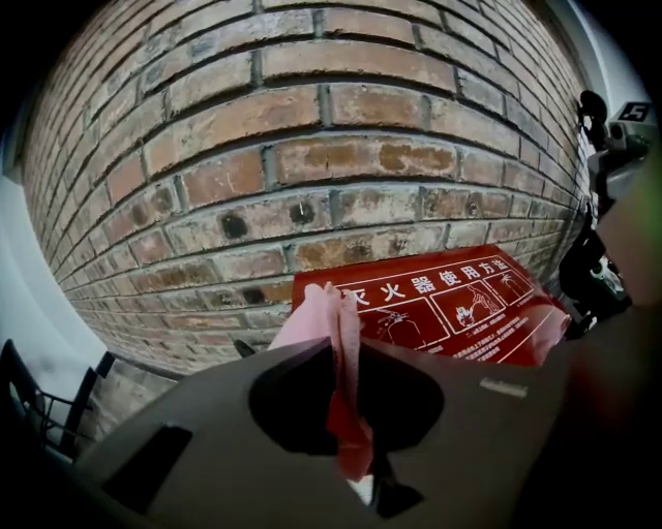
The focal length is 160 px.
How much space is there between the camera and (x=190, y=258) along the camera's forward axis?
0.614 feet

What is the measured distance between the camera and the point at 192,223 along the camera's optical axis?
16.3 centimetres

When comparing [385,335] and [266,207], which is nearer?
[385,335]

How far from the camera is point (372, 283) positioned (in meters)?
0.171

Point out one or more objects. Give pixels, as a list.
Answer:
- cloth [323,321]

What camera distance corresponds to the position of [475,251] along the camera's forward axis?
205 millimetres

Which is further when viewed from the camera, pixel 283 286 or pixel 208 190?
pixel 283 286

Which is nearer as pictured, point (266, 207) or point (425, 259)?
point (266, 207)

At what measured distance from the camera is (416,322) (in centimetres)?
12.8

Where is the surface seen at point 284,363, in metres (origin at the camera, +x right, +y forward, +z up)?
(-0.022, 0.060, -0.044)

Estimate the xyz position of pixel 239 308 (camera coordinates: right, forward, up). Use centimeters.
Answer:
(-17.0, 25.0, -8.2)

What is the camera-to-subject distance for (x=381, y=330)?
0.416 ft

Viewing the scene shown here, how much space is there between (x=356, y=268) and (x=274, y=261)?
112mm

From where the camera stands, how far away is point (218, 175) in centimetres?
14.1

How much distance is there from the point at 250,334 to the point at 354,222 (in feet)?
1.000

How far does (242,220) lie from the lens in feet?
0.571

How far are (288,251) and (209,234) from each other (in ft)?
0.365

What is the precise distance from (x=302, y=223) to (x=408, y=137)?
0.166 m
